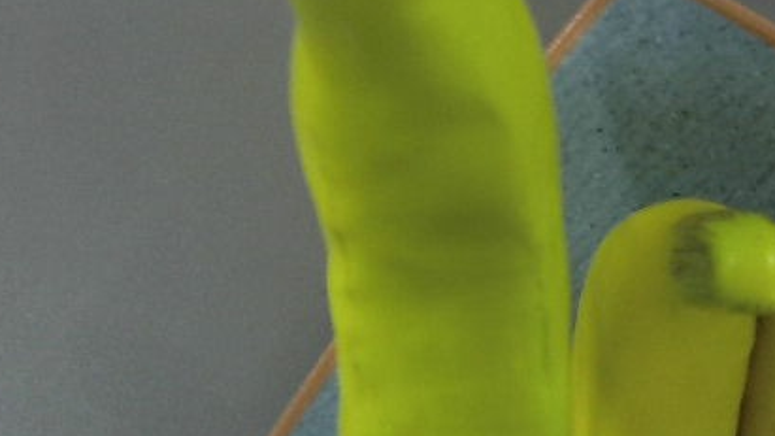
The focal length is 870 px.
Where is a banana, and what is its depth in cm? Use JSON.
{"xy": [425, 129], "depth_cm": 13.0}
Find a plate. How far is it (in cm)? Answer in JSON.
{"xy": [689, 97], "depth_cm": 20.0}
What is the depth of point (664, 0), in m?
0.200
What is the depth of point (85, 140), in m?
0.255
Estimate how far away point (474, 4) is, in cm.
14.3
